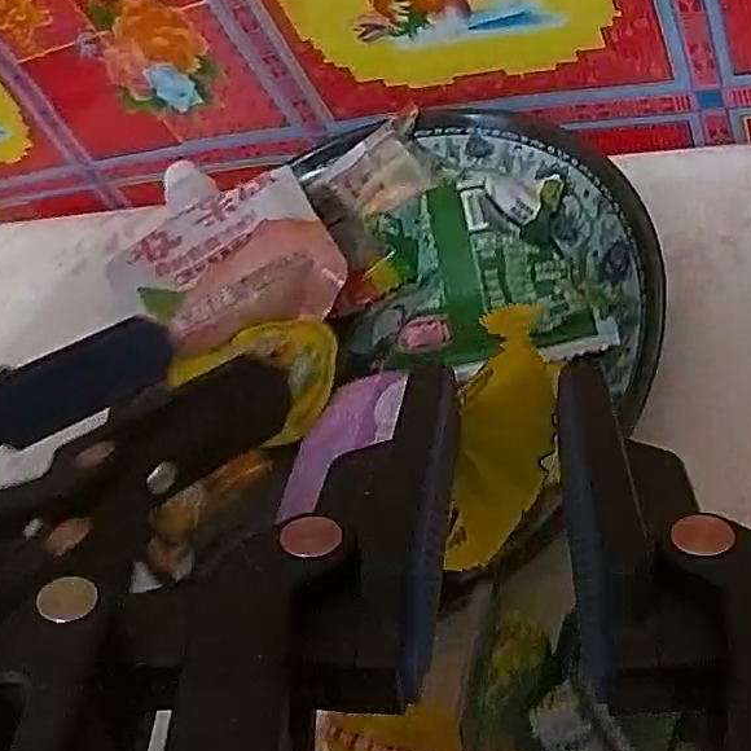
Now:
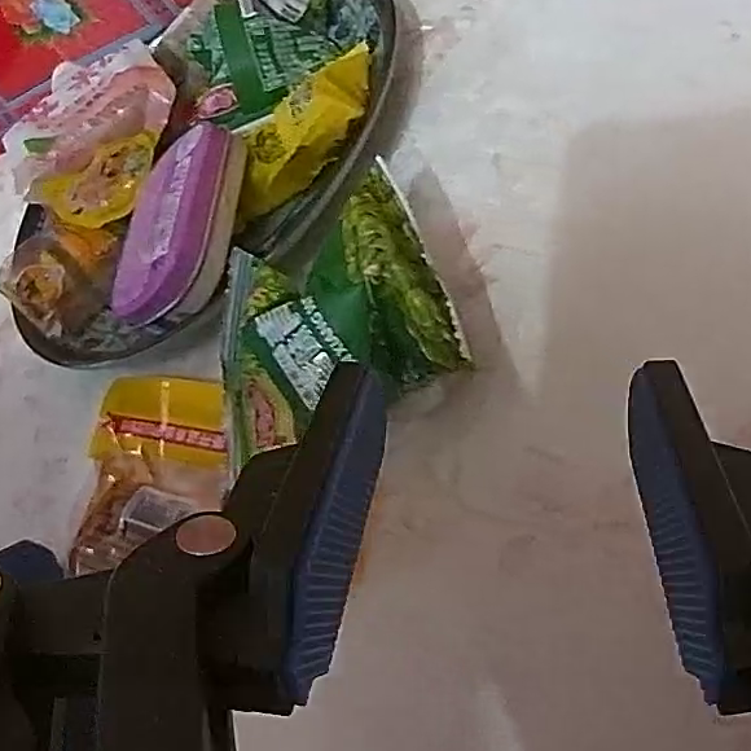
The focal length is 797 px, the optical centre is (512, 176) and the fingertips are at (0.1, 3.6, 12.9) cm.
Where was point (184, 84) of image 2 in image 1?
[356, 254]
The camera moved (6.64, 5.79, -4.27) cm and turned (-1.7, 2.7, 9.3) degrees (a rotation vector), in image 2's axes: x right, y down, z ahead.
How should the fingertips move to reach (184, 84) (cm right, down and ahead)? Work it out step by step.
Match in image 1: (356, 254)
Lens distortion: noticeable, but triangulation still works here
With the camera's turn undone = (356, 254) rotated by (1.7, -2.7, -9.3) degrees = (330, 258)
Parallax in y = 258 - 84 = 174 px
Pixels from centre = 258 - 176 = 82 px
Depth = (focal length × move down - pixels from centre × move ahead) / parallax = (797 × 5.79 - 82 × (-4.27)) / 174 = (4614.63 - (-350.14)) / 174 = 4964.77 / 174 = 28.5 cm
Right of the camera ≈ -12.5 cm
Down from the camera ≈ -3.5 cm
Offset = (right, down, depth) - fingertips = (-12.5, -3.5, 28.5) - (0.1, 3.6, 12.9) = (-12.6, -7.1, 15.6) cm
Would closing now pinch that exact spot? no
